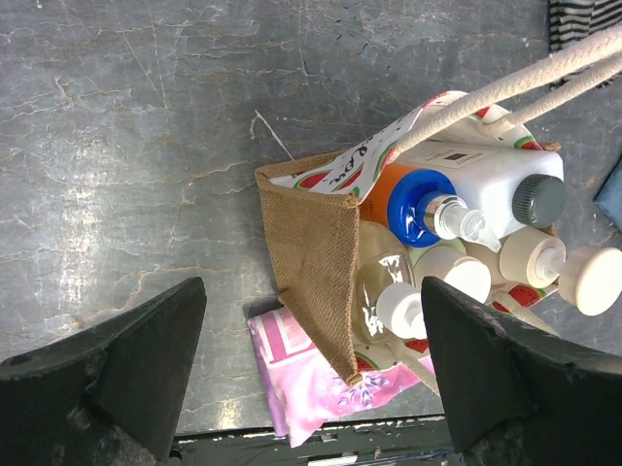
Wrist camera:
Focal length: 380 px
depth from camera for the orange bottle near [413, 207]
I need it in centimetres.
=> ~25.5 centimetres
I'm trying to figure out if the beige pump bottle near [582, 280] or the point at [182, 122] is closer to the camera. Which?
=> the beige pump bottle near [582, 280]
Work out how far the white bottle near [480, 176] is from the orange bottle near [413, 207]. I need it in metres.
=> ~0.053 metres
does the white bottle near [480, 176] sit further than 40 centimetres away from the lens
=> nope
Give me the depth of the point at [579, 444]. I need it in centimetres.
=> ~6.1 centimetres
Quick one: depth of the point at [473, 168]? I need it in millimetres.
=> ~277 millimetres
